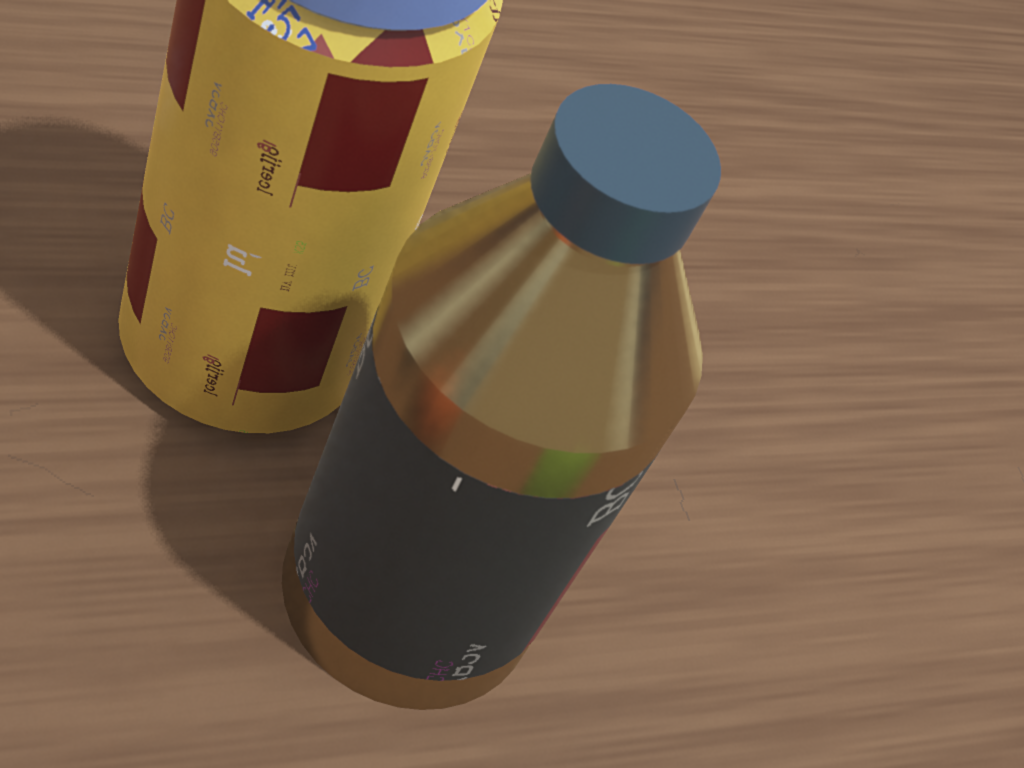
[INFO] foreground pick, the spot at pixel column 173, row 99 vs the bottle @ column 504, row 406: The bottle @ column 504, row 406.
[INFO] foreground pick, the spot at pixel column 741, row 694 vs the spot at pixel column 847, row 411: The spot at pixel column 741, row 694.
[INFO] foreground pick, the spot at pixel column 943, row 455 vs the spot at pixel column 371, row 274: The spot at pixel column 371, row 274.
